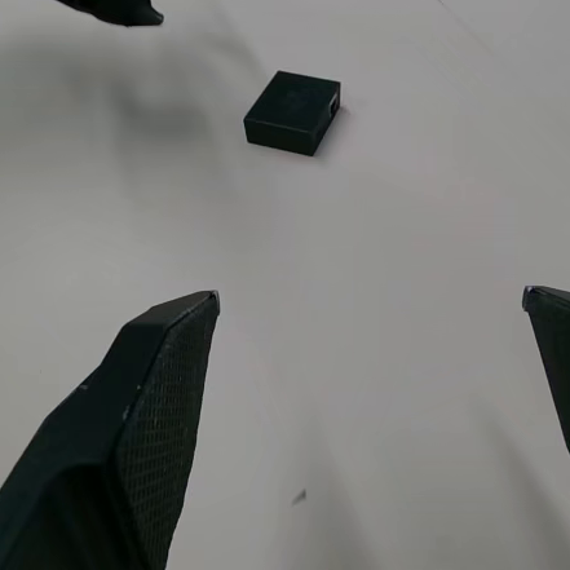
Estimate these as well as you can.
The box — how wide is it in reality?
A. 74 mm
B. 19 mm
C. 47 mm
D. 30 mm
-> C.
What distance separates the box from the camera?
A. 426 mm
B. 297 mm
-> B.
